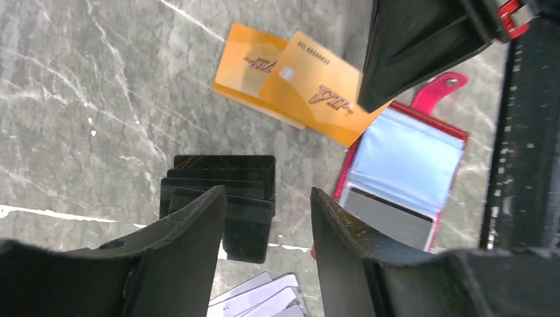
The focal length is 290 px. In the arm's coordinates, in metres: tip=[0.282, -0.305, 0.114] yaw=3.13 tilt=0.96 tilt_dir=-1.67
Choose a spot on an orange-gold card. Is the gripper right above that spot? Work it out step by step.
Orange-gold card: pixel (312, 84)
Going straight down, the gripper lands at: (259, 187)
Error right in the picture ≈ 0.033 m
Error up in the picture ≈ 0.073 m
Picture right, in the arm's axes = (cos(yaw), sin(yaw)) = (cos(3.13), sin(3.13)) = (-1.000, 0.012)
Picture up, in the arm's axes = (-sin(yaw), cos(yaw)) = (-0.012, -1.000)
Move = error right * picture right + error up * picture up = 0.033 * (-1.000, 0.012) + 0.073 * (-0.012, -1.000) = (-0.034, -0.073) m
Target = tip + move = (0.282, -0.305) + (-0.034, -0.073) = (0.248, -0.378) m
Length of the move = sqrt((-0.034)^2 + (-0.073)^2) = 0.081 m
Lined up (within 0.02 m)? 0.081 >= 0.02, so no
